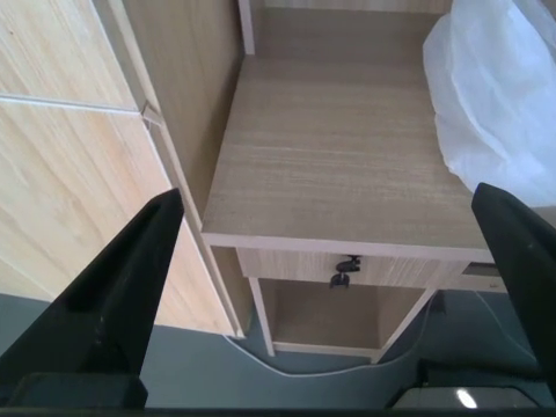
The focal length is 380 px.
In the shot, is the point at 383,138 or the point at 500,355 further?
the point at 500,355

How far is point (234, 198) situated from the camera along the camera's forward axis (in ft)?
1.45

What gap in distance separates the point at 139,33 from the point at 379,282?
40.6cm

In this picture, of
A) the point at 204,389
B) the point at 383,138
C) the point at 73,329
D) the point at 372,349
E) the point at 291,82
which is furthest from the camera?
the point at 204,389

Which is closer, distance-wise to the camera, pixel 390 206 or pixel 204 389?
pixel 390 206

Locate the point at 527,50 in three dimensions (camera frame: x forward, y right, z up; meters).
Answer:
(0.380, 0.253, 0.160)

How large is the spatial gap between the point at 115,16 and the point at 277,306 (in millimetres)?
784

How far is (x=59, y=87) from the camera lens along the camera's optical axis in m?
0.36

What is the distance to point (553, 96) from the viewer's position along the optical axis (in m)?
0.37

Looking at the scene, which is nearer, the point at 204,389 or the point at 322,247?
the point at 322,247

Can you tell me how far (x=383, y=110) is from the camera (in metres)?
0.52

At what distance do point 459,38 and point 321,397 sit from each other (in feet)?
2.83

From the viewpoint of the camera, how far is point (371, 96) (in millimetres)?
538

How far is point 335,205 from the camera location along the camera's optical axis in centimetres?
43.2

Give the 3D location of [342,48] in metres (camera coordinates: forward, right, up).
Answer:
(0.608, 0.103, 0.255)

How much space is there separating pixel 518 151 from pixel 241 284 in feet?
2.10

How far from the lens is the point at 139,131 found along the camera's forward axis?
1.277 ft

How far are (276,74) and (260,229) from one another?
27.1 cm

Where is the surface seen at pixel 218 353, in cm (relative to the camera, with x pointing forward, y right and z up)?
(103.5, -16.1, -39.6)

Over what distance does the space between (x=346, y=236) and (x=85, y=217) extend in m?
0.39

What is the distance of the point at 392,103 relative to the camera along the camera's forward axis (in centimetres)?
53.0

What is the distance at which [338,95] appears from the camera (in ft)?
1.77

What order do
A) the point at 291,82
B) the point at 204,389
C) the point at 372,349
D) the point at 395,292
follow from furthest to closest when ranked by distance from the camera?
the point at 204,389 > the point at 372,349 > the point at 395,292 > the point at 291,82
